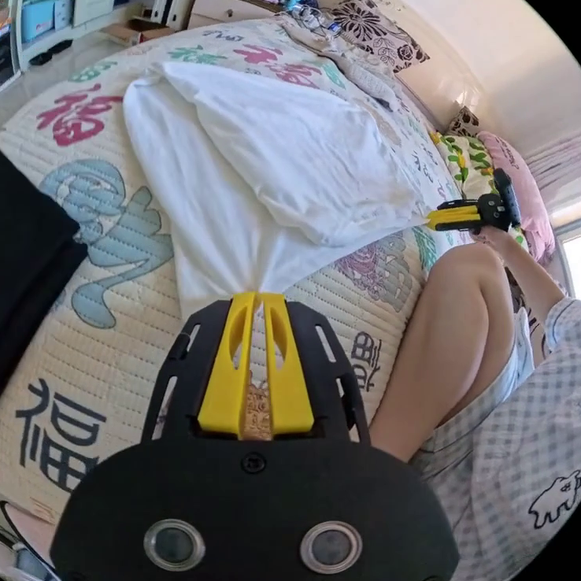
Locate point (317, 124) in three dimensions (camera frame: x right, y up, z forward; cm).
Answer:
(4.8, 24.2, 27.2)

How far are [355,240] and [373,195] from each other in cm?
10.8

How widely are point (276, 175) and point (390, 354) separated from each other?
0.770 ft

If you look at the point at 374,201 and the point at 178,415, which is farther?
the point at 374,201

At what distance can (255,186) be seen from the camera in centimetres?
18.8

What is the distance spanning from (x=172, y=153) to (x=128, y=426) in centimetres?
22.3

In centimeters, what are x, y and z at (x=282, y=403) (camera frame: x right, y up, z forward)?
(-0.2, -3.7, 6.7)

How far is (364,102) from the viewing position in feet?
1.49

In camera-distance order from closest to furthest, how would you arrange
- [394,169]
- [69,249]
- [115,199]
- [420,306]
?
[69,249] → [115,199] → [420,306] → [394,169]

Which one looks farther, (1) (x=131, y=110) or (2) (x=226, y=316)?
(1) (x=131, y=110)

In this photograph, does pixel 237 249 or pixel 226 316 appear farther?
pixel 237 249

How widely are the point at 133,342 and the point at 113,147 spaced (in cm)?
17.4

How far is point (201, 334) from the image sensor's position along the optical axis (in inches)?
3.39

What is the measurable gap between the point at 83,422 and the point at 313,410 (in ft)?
0.50

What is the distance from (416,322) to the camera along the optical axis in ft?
0.87

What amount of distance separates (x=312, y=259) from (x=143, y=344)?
156mm

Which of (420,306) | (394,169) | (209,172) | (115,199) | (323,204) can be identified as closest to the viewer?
(115,199)

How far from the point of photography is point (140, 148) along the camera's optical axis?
5.62 inches

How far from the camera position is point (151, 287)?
13.4 cm

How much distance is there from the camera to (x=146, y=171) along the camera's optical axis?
14.4 cm

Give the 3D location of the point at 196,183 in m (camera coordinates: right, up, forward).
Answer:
(-0.078, 0.091, 0.163)

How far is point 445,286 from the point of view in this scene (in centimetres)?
26.1

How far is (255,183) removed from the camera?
188 mm
